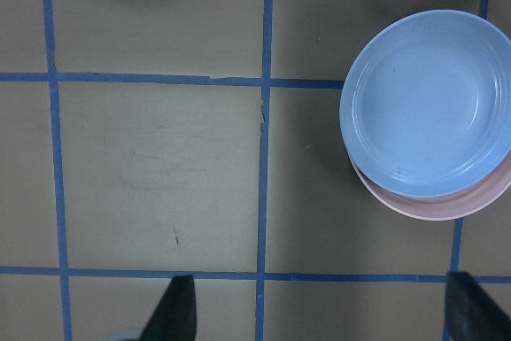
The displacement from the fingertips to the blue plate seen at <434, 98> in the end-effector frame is 16.0cm right, 6.6cm up and 32.2cm forward.
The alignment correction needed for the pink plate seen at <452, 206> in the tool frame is 18.3cm right and 6.1cm down.
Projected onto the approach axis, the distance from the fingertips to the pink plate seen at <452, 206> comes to 31.6cm.
